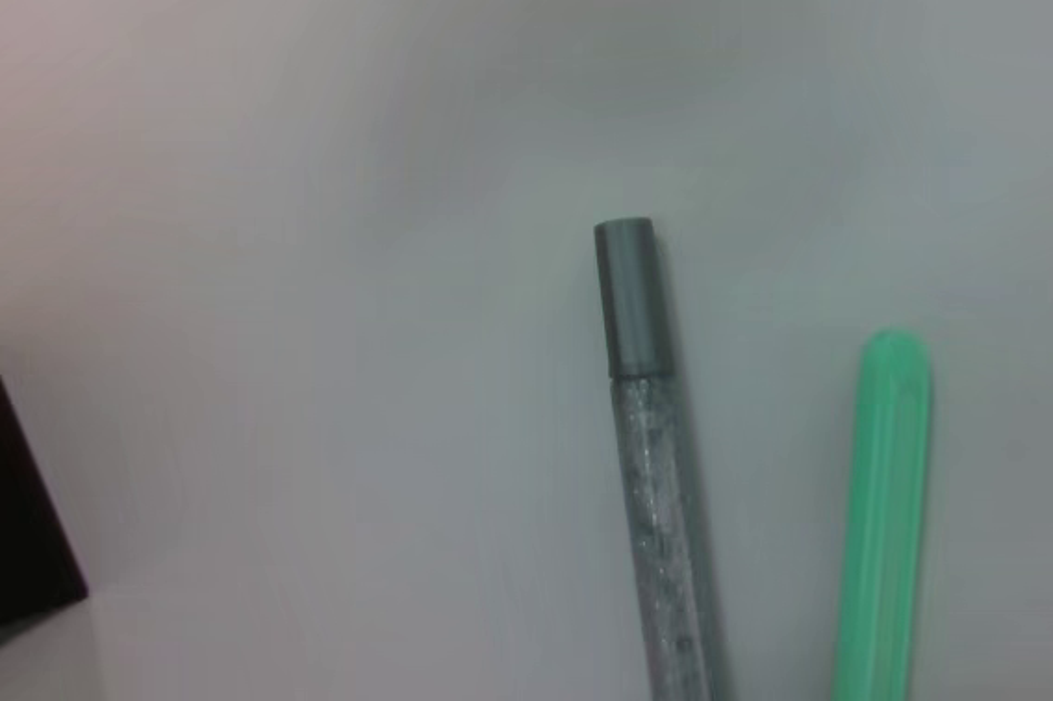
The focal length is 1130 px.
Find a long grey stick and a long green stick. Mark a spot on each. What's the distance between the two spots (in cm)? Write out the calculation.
Long grey stick: at (649, 444), depth ≈ 22.4 cm
Long green stick: at (881, 516), depth ≈ 21.3 cm
Difference across the image ≈ 4.4 cm
Depth difference = 22.4 - 21.3 = 1.1 cm
Distance = √(difference across the image² + depth difference²) = √(4.4² + 1.1²) = 4.5 cm
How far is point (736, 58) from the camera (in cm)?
23.7
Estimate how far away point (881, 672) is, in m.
0.213
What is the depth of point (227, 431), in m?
0.262
